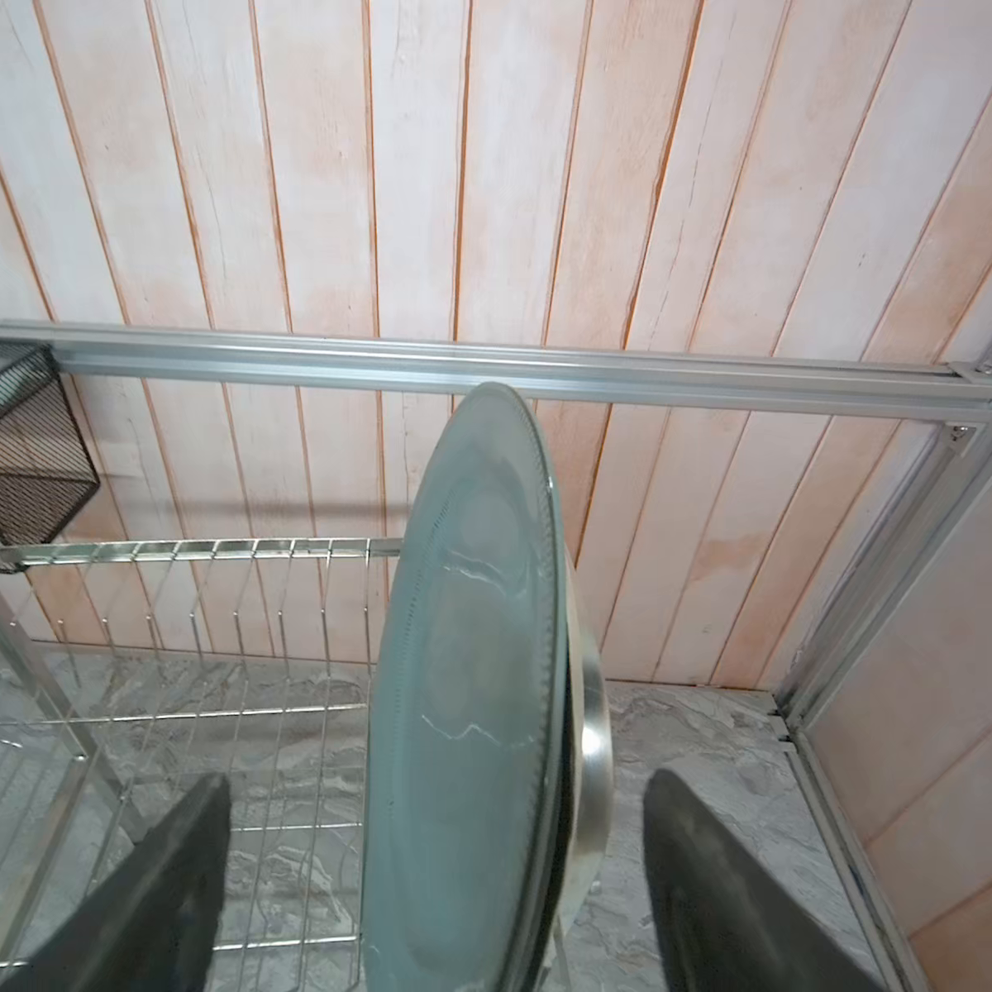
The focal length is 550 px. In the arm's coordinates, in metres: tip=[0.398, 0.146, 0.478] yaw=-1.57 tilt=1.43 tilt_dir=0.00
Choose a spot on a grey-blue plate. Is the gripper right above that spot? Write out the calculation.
Grey-blue plate: at (498, 528)
Where the gripper would land: below the image
Offset right in the image ≈ 0.026 m
Offset up in the image ≈ 0.110 m
Image right, in the arm's axes = (cos(yaw), sin(yaw)) = (cos(-1.57), sin(-1.57)) = (0.001, -1.000)
Image up, in the arm's axes = (-sin(yaw), cos(yaw)) = (1.000, 0.001)
Move = offset right × image right + offset up × image up = 0.026 × (0.001, -1.000) + 0.110 × (1.000, 0.001) = (0.110, -0.026) m
New position = tip + move = (0.398, 0.146) + (0.110, -0.026) = (0.508, 0.120) m
Length of the move = √(0.110² + (-0.026)²) = 0.113 m
Lined up (within 0.02 m)? 0.113 ≥ 0.02, so no
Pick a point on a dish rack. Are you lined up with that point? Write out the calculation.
Dish rack: at (83, 752)
Where the gripper would land: below the image
Offset right in the image ≈ -0.261 m
Offset up in the image ≈ 0.191 m
Image right, in the arm's axes = (cos(yaw), sin(yaw)) = (cos(-1.57), sin(-1.57)) = (0.001, -1.000)
Image up, in the arm's axes = (-sin(yaw), cos(yaw)) = (1.000, 0.001)
Move = offset right × image right + offset up × image up = -0.261 × (0.001, -1.000) + 0.191 × (1.000, 0.001) = (0.191, 0.261) m
New position = tip + move = (0.398, 0.146) + (0.191, 0.261) = (0.589, 0.407) m
Length of the move = √(0.191² + 0.261²) = 0.323 m
Lined up (within 0.02 m)? 0.323 ≥ 0.02, so no
